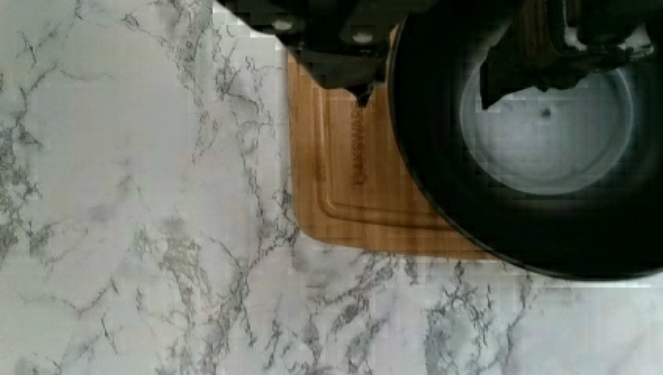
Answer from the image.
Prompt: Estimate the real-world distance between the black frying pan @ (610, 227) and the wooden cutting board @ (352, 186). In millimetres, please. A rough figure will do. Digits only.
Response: 135

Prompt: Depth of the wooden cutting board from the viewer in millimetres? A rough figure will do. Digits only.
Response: 278

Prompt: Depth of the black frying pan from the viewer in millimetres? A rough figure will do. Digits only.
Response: 244

